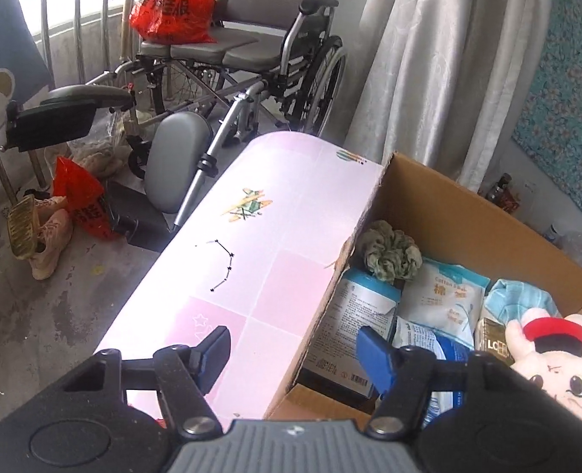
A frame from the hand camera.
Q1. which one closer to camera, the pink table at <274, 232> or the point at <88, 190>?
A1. the pink table at <274, 232>

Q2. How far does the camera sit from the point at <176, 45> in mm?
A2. 736 millimeters

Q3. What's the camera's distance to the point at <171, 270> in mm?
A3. 322 millimeters

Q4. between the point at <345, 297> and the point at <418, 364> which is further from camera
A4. the point at <345, 297>

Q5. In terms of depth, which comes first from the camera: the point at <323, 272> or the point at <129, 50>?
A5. the point at <323, 272>

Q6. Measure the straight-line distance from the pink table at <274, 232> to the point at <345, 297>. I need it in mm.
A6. 119 millimeters

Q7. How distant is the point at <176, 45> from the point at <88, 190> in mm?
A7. 479 millimeters

